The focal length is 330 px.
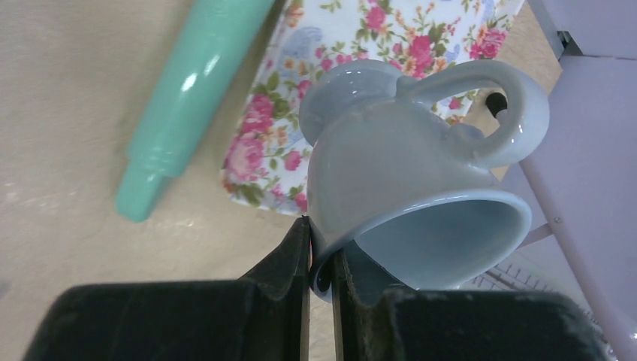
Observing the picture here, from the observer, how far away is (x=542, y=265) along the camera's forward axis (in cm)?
28.6

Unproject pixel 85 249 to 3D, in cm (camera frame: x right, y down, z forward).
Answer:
(-14.4, 3.9, 19.4)

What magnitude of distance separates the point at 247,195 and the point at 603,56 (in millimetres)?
509

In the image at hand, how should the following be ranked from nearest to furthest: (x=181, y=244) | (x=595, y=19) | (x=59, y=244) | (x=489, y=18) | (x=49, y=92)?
1. (x=49, y=92)
2. (x=59, y=244)
3. (x=181, y=244)
4. (x=489, y=18)
5. (x=595, y=19)

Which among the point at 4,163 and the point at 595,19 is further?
the point at 595,19

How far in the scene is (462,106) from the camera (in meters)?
0.322

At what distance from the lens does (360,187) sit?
0.365 feet

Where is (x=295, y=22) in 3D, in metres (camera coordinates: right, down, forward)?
(-0.019, -0.104, 0.208)

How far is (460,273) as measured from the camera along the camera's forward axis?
0.485 feet

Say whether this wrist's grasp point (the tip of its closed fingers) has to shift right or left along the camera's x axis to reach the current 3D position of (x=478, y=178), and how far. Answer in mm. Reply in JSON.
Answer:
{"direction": "right", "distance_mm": 53}

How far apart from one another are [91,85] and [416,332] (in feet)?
0.646

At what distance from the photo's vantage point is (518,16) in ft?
1.105

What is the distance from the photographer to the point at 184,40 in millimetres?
159

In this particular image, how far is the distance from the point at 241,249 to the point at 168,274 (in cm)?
5.4

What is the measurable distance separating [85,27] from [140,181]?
0.256 ft

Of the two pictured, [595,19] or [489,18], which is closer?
[489,18]

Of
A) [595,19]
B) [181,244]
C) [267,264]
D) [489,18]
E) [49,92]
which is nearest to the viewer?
[267,264]

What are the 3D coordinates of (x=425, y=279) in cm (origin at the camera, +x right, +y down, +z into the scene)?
(4.7, 4.4, 15.1)

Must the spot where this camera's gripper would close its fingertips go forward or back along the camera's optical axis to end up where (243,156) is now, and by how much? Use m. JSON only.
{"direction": "forward", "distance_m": 0.076}

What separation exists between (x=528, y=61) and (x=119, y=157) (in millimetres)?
426

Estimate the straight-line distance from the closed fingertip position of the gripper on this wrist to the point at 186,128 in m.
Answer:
0.092

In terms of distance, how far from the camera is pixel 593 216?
1.291 feet

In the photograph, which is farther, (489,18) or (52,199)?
(489,18)

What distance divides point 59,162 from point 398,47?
23.9cm

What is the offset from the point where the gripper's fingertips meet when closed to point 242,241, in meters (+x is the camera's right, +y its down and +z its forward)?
(-0.062, 0.017, 0.106)

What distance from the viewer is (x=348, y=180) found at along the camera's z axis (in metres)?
0.115

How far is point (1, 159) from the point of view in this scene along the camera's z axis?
158 millimetres
